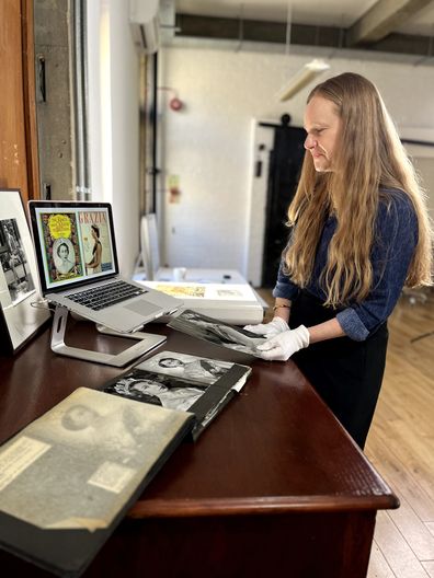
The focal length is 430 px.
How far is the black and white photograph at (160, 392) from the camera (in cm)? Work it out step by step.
Endpoints: (112, 379), (197, 400)
Actual span ≈ 16.9 cm
Span in pixels = √((197 - 112)² + (400 - 379)²) = 88 px
Distance from the camera = focal length × actual span / span in pixels = 430 × 16.9 / 88 = 82.6 cm
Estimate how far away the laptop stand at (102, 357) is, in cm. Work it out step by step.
Endpoints: (53, 311), (164, 343)
Actual span ≈ 28.5 cm
Span in pixels = √((164 - 53)² + (343 - 311)²) = 116 px
Distance from the camera = focal length × actual span / span in pixels = 430 × 28.5 / 116 = 105.6 cm
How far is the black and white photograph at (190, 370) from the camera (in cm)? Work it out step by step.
Endpoints: (135, 367), (233, 364)
Actual span ≈ 21.6 cm
Span in pixels = √((233 - 135)² + (367 - 364)²) = 98 px
Distance from the camera = focal length × actual span / span in pixels = 430 × 21.6 / 98 = 94.8 cm
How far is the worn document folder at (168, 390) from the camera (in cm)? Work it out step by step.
Endpoints: (103, 389), (250, 368)
Actual span ≈ 29.8 cm
Span in pixels = √((250 - 103)² + (389 - 368)²) = 148 px
Distance from the camera = focal length × actual span / span in pixels = 430 × 29.8 / 148 = 86.6 cm
